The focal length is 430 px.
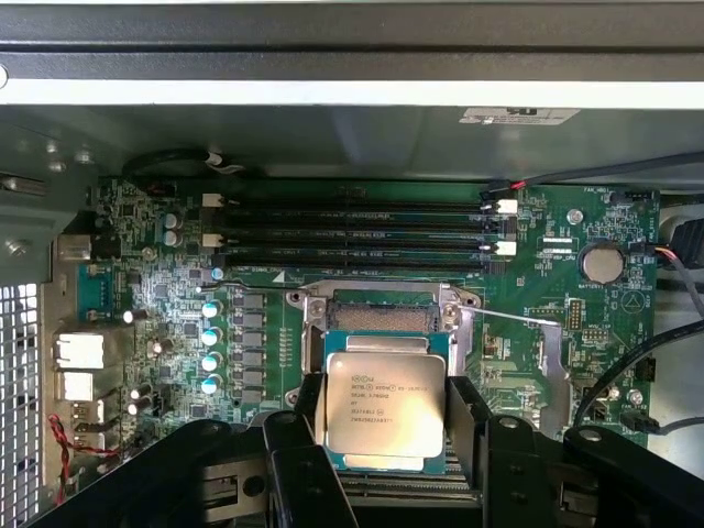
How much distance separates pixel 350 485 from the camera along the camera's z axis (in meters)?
0.229

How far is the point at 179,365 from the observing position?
240 mm

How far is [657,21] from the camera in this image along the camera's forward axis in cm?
7.7

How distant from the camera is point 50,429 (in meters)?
0.209

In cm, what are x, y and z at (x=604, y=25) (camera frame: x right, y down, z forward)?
(4.6, -4.4, 7.7)

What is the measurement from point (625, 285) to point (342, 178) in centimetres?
16.0

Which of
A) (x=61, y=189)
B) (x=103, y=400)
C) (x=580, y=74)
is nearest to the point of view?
(x=580, y=74)

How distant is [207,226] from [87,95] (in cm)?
14.7

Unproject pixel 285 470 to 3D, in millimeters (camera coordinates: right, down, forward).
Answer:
(-13, 39, 83)

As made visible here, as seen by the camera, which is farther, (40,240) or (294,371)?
(294,371)

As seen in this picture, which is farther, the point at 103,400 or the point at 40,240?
the point at 103,400

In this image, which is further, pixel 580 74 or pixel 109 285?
pixel 109 285

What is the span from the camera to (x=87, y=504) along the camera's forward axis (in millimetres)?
75

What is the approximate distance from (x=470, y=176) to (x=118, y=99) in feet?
0.573

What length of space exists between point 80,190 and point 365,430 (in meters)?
0.161

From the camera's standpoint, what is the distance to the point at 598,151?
0.160 m

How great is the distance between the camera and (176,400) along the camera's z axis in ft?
0.791

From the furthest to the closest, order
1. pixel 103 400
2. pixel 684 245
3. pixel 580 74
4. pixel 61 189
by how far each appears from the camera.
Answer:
pixel 103 400 → pixel 684 245 → pixel 61 189 → pixel 580 74

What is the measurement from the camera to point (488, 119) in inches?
4.90

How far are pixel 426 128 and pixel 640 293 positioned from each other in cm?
16.5

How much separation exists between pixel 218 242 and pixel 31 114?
0.126 metres

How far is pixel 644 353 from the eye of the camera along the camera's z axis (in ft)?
0.650

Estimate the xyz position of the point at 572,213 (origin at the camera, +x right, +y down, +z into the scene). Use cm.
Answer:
(11.6, -2.9, 22.5)
